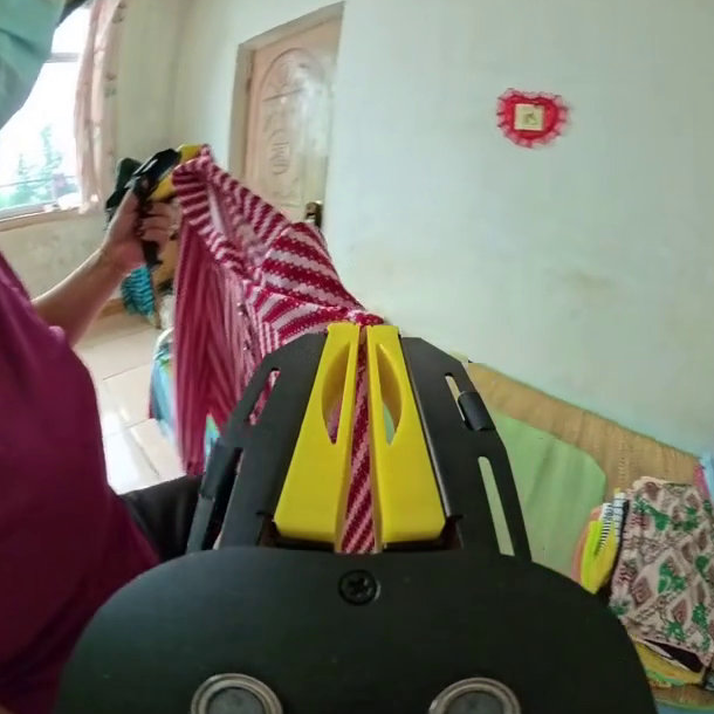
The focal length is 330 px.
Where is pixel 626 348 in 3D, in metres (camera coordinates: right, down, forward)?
(1.326, -0.020, 1.311)

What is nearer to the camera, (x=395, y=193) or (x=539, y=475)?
(x=539, y=475)

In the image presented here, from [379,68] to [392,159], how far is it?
659 mm

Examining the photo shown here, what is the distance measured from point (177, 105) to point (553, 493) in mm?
5029

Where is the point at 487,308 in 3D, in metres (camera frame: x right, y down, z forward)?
(0.718, -0.261, 1.727)

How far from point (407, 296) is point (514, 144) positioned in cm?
107.9

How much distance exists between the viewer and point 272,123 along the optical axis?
2439 mm

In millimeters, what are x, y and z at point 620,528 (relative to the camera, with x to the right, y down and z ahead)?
(708, 478, 660)

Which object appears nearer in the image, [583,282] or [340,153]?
[583,282]

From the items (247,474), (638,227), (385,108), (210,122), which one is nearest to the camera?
(247,474)

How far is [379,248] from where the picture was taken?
2052mm

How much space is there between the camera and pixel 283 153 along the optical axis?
2.451 metres

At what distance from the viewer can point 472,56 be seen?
1271mm

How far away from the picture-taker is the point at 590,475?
43.51 inches

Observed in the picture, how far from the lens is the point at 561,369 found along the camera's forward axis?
61.23 inches

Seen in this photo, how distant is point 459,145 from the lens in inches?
60.03

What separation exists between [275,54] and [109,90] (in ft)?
6.840

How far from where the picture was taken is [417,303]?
6.551 ft

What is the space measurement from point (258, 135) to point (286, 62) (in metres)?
0.729

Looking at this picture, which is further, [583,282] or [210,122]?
[210,122]

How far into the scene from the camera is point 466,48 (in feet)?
4.156

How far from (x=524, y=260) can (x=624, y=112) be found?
0.921 meters

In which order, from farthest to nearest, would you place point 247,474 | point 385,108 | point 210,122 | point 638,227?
1. point 210,122
2. point 385,108
3. point 638,227
4. point 247,474
